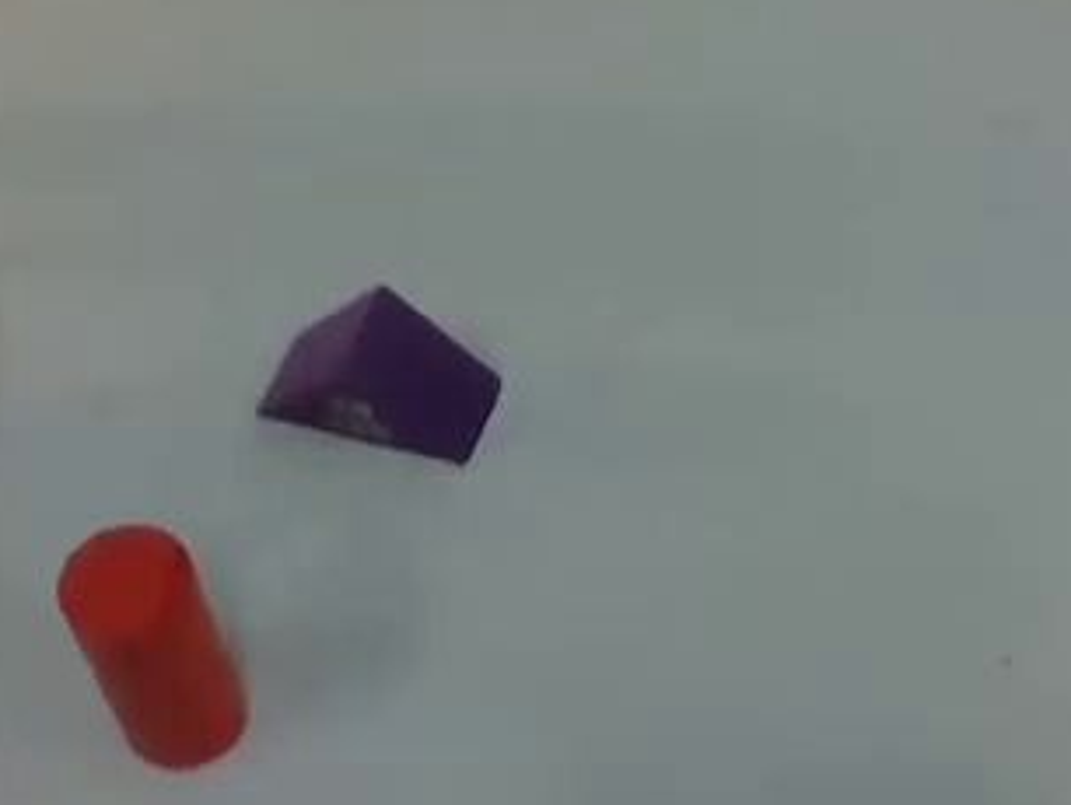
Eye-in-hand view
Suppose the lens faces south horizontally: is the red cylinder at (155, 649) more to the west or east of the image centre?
east
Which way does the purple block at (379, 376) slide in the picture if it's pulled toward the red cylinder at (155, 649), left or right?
left
